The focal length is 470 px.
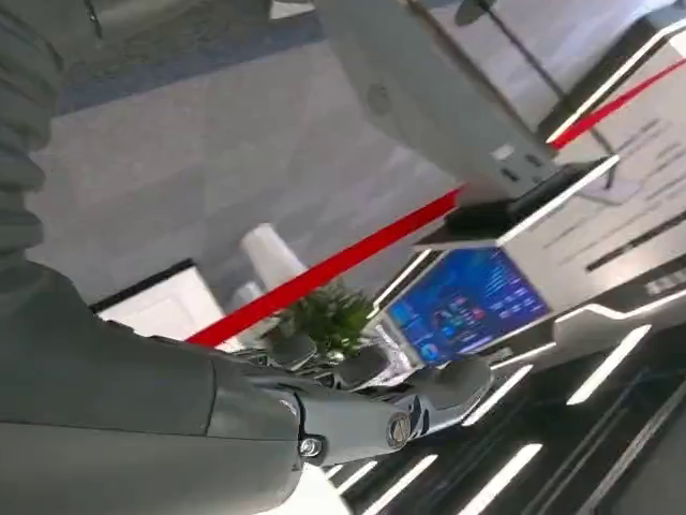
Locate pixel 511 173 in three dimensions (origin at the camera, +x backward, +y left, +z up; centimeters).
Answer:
(-115.9, -42.5, 21.2)

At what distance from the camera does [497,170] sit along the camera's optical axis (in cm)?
115.8

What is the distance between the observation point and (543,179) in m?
1.160

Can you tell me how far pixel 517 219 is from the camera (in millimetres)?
1051

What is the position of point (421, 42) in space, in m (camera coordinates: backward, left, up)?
(-1.283, -0.219, 0.598)

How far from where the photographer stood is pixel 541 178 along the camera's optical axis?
3.802ft

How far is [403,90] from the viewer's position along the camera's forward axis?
1235 mm

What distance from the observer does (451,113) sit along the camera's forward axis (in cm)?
121.6

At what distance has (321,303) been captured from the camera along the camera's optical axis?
116.33 inches

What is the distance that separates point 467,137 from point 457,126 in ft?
0.141

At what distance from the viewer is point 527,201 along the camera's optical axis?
3.651ft

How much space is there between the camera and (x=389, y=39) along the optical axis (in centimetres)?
128.0

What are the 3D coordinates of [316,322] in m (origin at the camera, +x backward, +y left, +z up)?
(-2.954, 0.166, -0.412)
